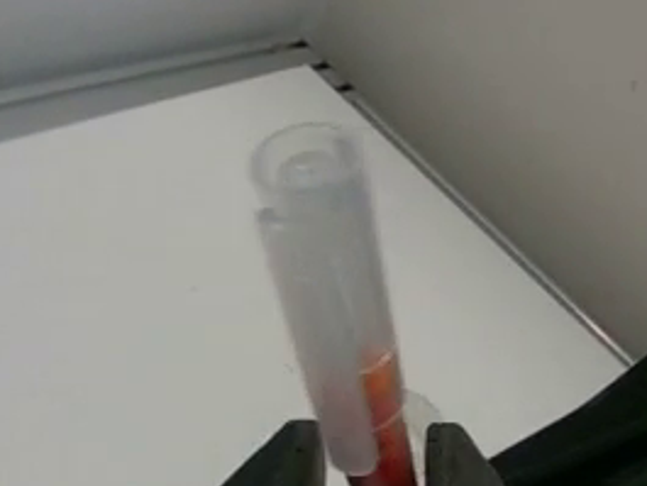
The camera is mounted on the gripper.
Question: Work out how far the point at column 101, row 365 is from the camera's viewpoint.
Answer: It's roughly 19.8 inches from the lens.

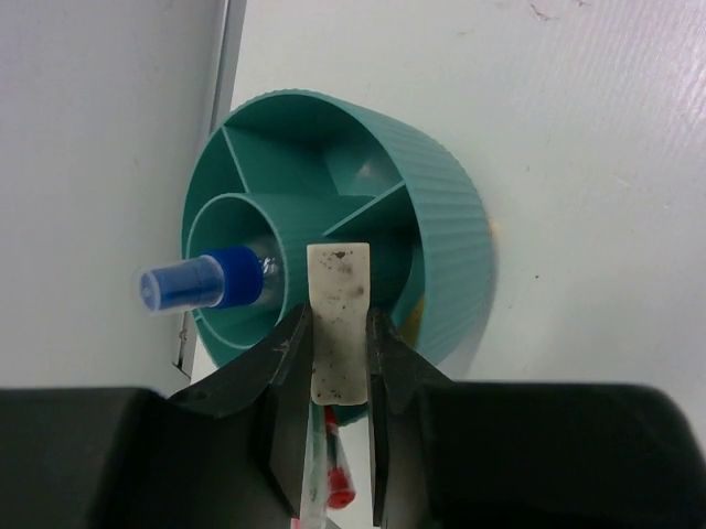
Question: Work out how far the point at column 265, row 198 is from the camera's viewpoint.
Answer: It's roughly 6.4 inches from the lens.

